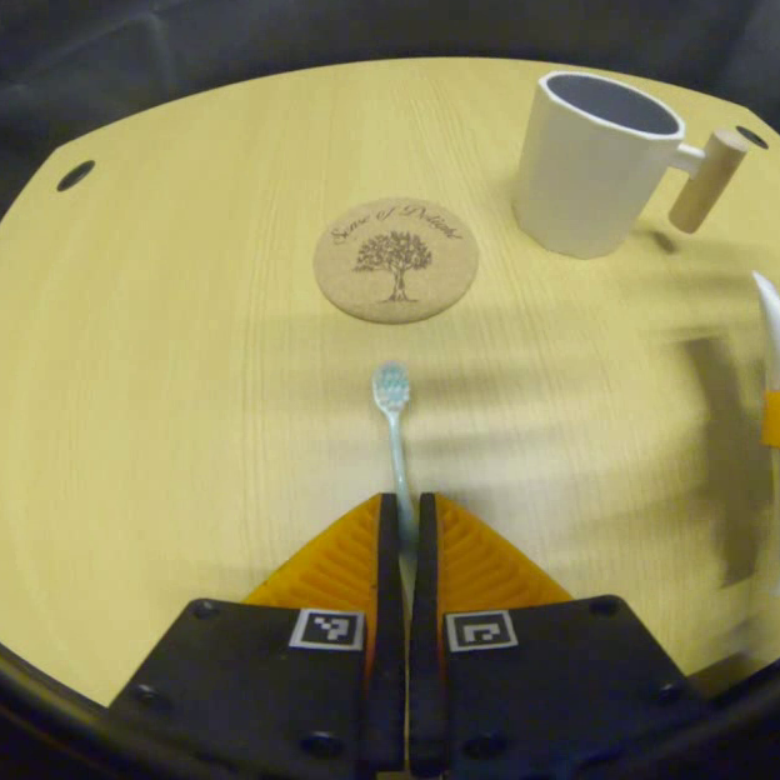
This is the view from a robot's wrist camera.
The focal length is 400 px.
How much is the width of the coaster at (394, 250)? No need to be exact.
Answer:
~93 millimetres
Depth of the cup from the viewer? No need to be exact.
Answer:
~138 millimetres
